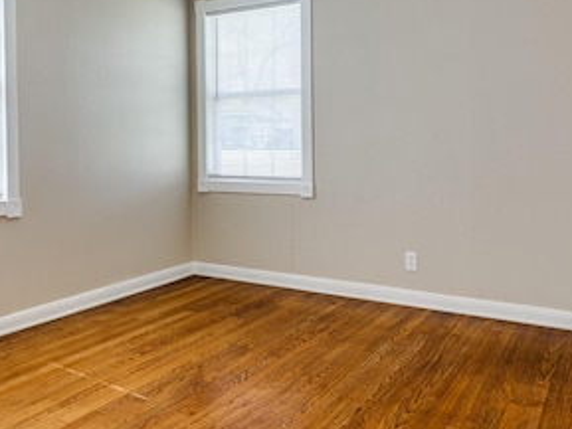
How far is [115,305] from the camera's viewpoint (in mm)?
4180

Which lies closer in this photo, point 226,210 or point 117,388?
point 117,388

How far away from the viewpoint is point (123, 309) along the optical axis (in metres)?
4.09

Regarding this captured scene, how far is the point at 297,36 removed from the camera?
4545 mm

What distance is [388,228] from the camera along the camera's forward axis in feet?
14.3

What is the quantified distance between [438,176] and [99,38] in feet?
8.26

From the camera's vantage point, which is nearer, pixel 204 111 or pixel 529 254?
pixel 529 254

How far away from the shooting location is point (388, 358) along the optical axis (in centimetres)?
335

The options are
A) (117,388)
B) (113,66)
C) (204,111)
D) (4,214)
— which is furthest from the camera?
(204,111)

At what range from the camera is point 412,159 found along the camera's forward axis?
423cm

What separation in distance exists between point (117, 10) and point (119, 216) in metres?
1.52

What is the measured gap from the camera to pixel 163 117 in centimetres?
473

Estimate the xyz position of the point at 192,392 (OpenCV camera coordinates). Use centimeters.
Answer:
(-44, 80, 284)

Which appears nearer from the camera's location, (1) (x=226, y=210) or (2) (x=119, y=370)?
(2) (x=119, y=370)

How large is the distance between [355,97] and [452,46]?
0.73m

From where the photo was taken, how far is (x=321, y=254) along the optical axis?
4632 millimetres

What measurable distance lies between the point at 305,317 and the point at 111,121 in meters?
1.92

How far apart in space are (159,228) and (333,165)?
146 cm

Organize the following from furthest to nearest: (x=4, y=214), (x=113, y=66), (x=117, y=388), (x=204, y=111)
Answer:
(x=204, y=111), (x=113, y=66), (x=4, y=214), (x=117, y=388)

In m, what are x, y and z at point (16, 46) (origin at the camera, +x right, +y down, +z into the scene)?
(-1.65, -1.02, 3.40)

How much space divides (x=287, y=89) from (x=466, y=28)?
4.45 ft

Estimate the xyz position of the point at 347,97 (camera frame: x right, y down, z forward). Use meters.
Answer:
(0.43, -0.86, 4.38)

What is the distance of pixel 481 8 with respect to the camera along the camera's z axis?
3877 millimetres
